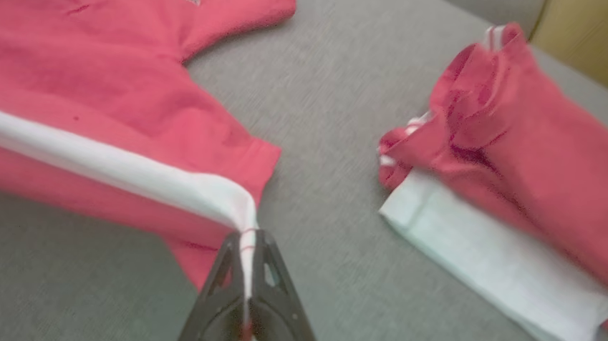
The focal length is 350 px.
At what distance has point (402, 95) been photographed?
29.5cm

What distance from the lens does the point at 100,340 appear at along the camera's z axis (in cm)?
15.4

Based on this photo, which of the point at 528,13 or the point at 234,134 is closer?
the point at 234,134

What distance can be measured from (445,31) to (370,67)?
104 millimetres

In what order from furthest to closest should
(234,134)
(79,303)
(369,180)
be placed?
(369,180) → (234,134) → (79,303)

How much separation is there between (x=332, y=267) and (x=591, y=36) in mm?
439

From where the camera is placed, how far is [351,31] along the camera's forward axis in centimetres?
33.0

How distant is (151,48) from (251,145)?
10.4 cm

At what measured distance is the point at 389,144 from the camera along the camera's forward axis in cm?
23.8

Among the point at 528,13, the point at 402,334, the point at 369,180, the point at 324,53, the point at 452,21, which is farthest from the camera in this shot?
the point at 528,13

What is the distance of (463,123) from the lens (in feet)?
0.720

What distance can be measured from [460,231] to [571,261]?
0.234 ft

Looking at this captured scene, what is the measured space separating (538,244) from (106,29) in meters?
0.312

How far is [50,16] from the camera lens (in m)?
0.230

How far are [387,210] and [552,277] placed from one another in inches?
4.09

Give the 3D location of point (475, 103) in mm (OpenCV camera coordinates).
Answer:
(97, -37, 225)

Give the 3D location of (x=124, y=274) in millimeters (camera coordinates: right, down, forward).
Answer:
(-94, 55, 170)

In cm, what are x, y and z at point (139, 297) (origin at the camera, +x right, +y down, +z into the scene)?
(-8.5, 6.5, 16.7)

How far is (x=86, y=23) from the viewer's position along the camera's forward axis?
0.236m

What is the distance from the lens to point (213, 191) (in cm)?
11.2

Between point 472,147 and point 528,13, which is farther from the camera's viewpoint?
point 528,13

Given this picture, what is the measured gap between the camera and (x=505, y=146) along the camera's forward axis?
210 millimetres
